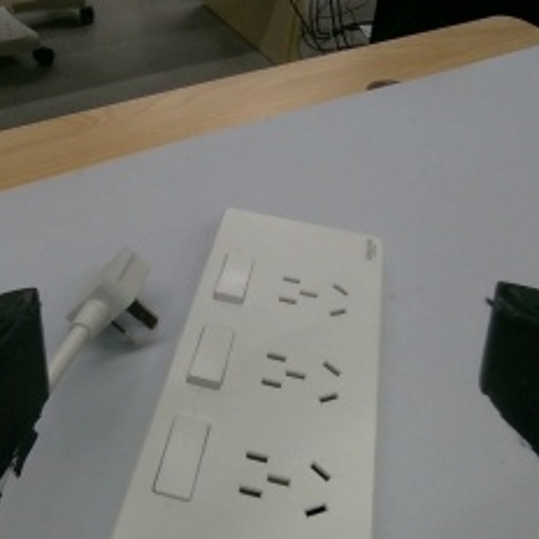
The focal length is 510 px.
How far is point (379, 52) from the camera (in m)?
0.492
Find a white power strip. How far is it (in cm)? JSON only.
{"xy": [254, 482], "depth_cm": 17.9}
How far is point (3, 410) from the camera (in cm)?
7.6
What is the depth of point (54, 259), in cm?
27.6
